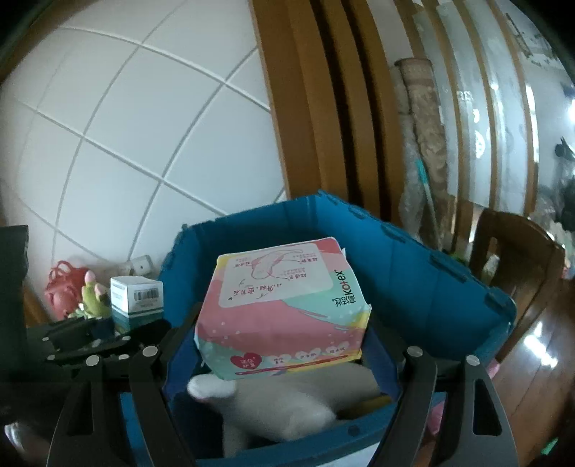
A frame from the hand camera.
Can you tell if point (297, 290) is more than 52 millimeters away from the camera? -> yes
Is the gap between the camera and point (358, 348) smaller than 200 millimeters? -> yes
Say the depth of point (294, 93). [millimeters] Number only. -> 599
How far does point (433, 136) lie from the point of view of this shot? [millimeters] Number only. -> 725
Point (371, 67) is less than 280 millimeters from camera, true? -> no
Looking at this photo, what's the depth of point (165, 182)? [millimeters] Number only. -> 698
does point (241, 80) sit further than 370 millimeters away from the lens -> yes
